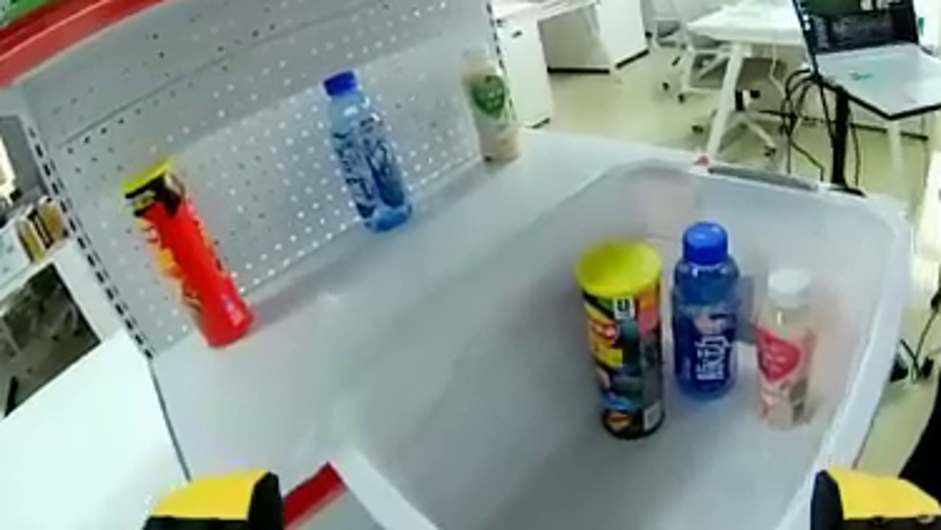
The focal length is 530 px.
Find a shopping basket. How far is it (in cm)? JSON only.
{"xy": [478, 443], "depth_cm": 43.6}
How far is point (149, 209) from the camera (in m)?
0.419
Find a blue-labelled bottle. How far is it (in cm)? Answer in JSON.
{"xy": [701, 315], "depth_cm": 46.1}
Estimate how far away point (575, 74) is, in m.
4.668
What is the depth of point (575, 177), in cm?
69.7
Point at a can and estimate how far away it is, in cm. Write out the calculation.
Pixel: (623, 340)
Endpoints: (590, 339), (661, 339)
Apparent size = 661 - 590 = 71 px
Actual size ≈ 6.1 cm
Depth = focal length · actual size / apparent size = 530 · 6.1 / 71 = 45.5 cm
